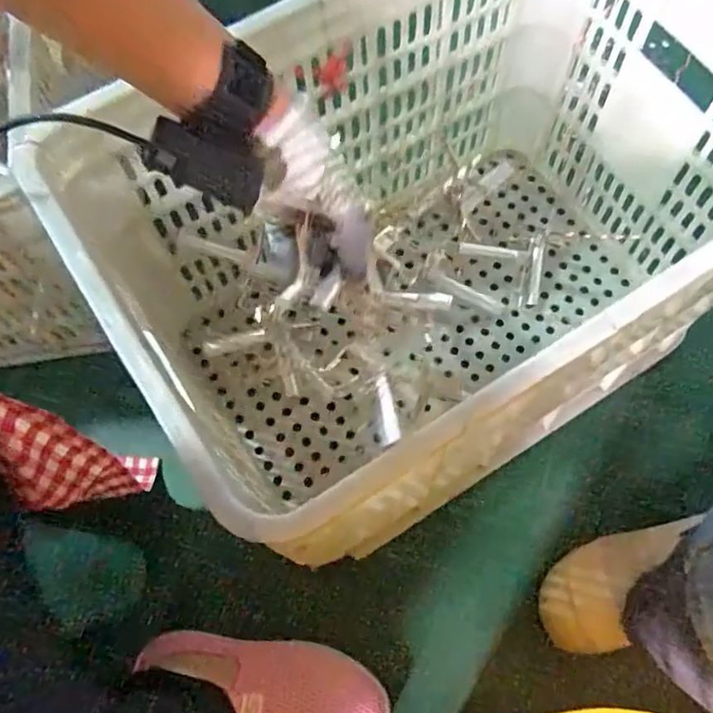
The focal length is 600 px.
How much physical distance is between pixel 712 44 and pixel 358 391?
42.9 centimetres

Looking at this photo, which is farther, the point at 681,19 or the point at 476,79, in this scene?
the point at 476,79

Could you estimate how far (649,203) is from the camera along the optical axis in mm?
641

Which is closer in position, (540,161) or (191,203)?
(191,203)

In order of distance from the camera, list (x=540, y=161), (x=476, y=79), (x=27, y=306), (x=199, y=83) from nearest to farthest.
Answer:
(x=199, y=83) → (x=27, y=306) → (x=476, y=79) → (x=540, y=161)

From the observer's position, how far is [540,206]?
2.490ft

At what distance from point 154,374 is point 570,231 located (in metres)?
0.556

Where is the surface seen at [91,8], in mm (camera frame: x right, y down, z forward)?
(-143, -186, 366)

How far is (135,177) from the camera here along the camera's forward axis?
1.706 feet

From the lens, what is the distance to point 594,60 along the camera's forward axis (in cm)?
62.8

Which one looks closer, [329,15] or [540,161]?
[329,15]

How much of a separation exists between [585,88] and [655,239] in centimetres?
17.3

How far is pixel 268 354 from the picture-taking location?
664 mm

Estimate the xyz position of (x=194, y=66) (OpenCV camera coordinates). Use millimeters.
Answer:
(-97, -172, 398)

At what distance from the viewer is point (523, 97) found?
73.3cm

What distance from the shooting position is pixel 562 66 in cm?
67.0

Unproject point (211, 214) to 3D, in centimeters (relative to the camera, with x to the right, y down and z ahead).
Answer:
(-13.5, -13.0, 60.3)

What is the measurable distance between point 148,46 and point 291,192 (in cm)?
11.9

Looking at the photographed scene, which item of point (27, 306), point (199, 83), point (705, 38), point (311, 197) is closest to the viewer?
point (199, 83)

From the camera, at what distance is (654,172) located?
622mm

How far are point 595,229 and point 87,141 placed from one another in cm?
54.2

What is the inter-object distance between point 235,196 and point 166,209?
0.182m

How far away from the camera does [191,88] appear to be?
1.328 ft
